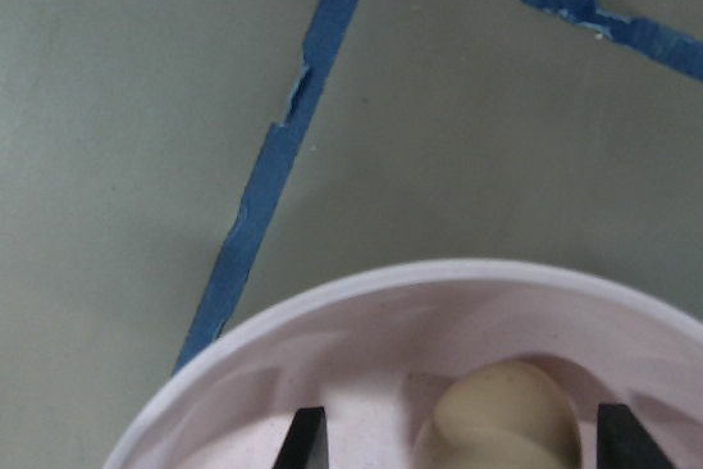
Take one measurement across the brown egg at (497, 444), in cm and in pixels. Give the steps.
Physical size ≈ 4.4 cm
Opposite edges: (416, 444), (579, 444)
Size in pixels = 579 − 416 = 163 px
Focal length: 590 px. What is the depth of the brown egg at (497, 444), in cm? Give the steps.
Distance = focal length × physical size / size in pixels = 590 × 4.4 / 163 = 15.9 cm
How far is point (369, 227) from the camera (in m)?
0.172
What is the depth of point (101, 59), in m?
0.166
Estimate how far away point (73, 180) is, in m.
0.170
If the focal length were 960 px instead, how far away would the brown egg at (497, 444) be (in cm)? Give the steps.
Distance = focal length × physical size / size in pixels = 960 × 4.4 / 163 = 25.9 cm
